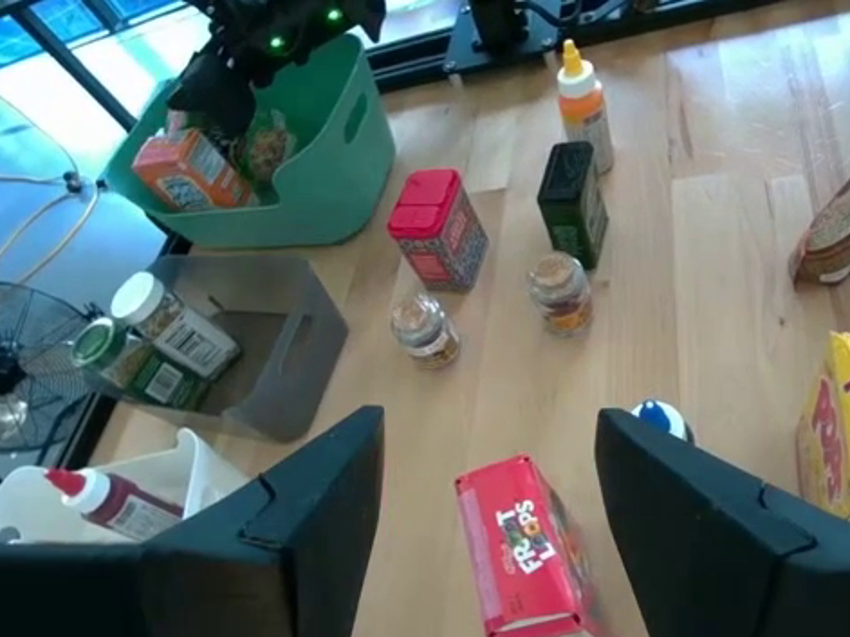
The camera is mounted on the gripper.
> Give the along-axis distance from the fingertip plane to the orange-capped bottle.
Along the gripper's pointing direction, the orange-capped bottle lies ahead of the fingertips by 0.382 meters.
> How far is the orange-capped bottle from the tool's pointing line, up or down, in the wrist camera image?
In the wrist camera image, the vertical offset of the orange-capped bottle from the gripper's pointing line is 0.078 meters up.
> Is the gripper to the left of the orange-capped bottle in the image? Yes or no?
Yes.
